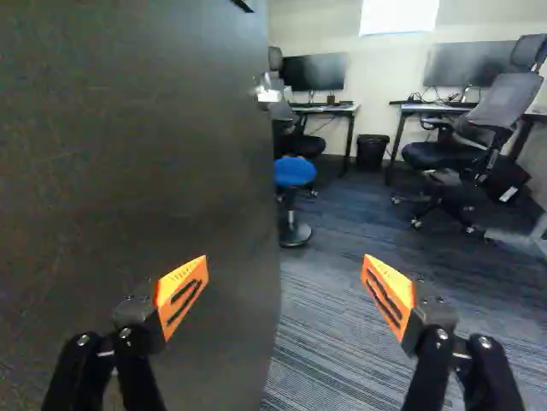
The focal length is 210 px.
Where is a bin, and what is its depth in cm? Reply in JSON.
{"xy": [372, 151], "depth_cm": 251.0}
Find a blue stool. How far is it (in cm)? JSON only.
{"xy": [294, 172], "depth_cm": 121.1}
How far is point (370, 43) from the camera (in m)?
2.166
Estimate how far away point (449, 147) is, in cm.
152.4
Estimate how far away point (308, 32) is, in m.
2.344
